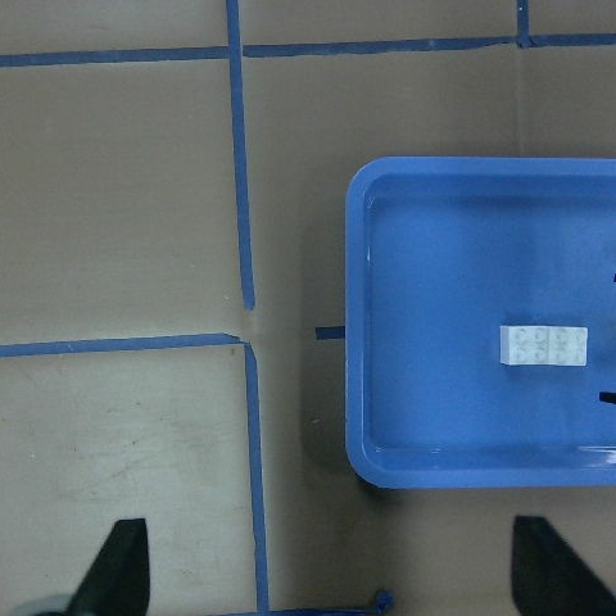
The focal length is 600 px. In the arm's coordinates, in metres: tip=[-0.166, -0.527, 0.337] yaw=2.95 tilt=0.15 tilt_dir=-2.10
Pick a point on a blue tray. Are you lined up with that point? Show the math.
Blue tray: at (467, 247)
Where the gripper would land: (286, 388)
Gap right in the image ~ 0.157 m
Gap up in the image ~ 0.117 m
Image right, in the arm's axes = (cos(yaw), sin(yaw)) = (cos(2.95), sin(2.95)) = (-0.982, 0.190)
Image up, in the arm's axes = (-sin(yaw), cos(yaw)) = (-0.190, -0.982)
Move = gap right * image right + gap up * image up = 0.157 * (-0.982, 0.190) + 0.117 * (-0.190, -0.982) = (-0.176, -0.085) m
Goal = tip + move = (-0.166, -0.527) + (-0.176, -0.085) = (-0.342, -0.612) m
Length of the move = sqrt((-0.176)**2 + (-0.085)**2) = 0.195 m
Lined up (within 0.02 m)? 0.195 >= 0.02, so no
